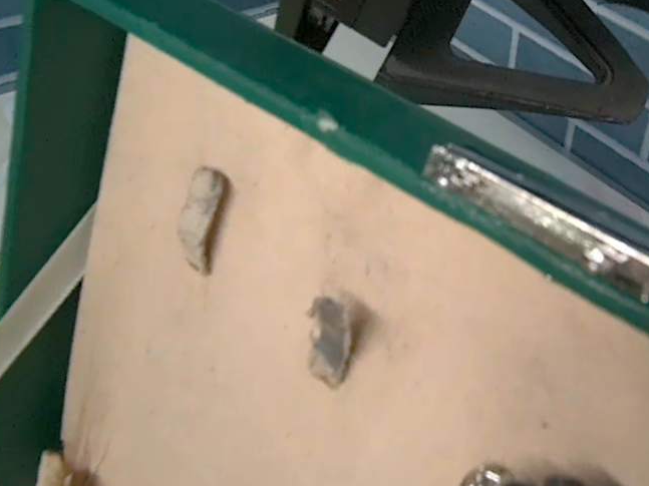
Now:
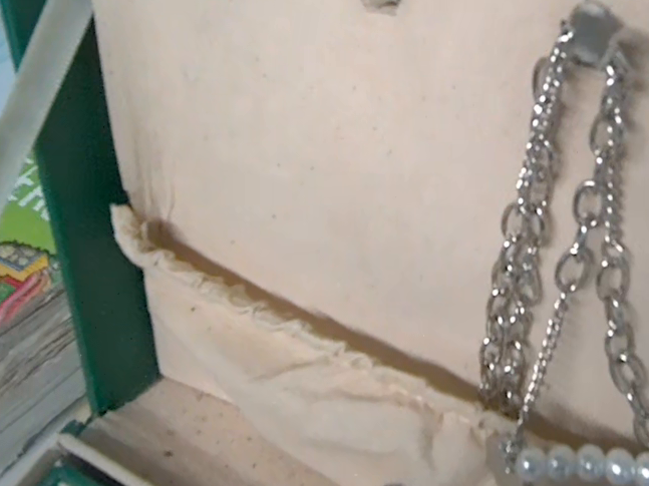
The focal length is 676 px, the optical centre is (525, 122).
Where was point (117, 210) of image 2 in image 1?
[48, 459]
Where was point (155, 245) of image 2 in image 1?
out of view
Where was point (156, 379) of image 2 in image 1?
out of view
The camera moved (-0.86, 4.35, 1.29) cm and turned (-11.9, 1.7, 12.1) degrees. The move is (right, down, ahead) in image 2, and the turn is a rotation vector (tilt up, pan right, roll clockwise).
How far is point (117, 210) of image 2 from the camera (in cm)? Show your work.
Same point in image 1: (48, 459)
Lens distortion: small, but non-square pixels can throw off triangulation
Depth by eye ~ 15.8 cm
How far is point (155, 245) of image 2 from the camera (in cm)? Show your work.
Same point in image 1: out of view, so can't triangulate
Depth by eye ~ 16.0 cm
